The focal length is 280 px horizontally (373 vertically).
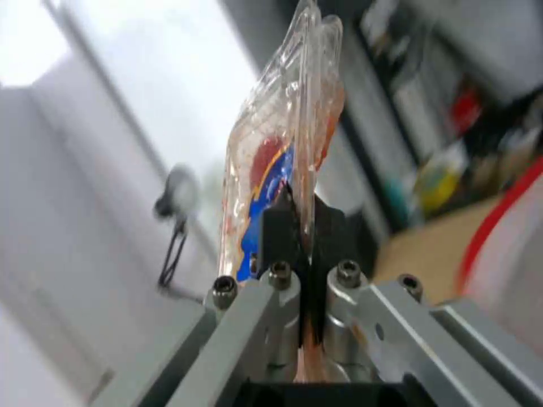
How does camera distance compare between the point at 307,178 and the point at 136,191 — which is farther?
the point at 136,191

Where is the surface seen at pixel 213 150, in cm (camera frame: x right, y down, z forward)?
(-19.2, -13.1, 89.8)

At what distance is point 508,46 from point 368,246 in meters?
2.422

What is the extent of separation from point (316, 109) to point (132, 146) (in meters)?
1.075

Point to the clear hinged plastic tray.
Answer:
[288, 147]

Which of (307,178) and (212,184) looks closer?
(307,178)

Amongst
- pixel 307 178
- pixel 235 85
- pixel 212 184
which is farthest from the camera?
pixel 212 184

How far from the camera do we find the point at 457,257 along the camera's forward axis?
0.555m

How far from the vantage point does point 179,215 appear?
833 millimetres

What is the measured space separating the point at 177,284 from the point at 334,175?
29.48 inches

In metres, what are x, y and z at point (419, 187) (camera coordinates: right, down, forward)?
(0.652, -0.056, 1.216)

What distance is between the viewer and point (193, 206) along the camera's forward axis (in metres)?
0.881

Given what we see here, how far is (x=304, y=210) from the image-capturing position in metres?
0.118

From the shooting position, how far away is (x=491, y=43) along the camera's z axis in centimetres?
224.5

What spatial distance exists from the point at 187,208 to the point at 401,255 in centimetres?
61.1

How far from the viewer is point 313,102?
0.420 ft

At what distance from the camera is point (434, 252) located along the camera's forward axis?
0.608m

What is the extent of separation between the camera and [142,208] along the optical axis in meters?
1.140
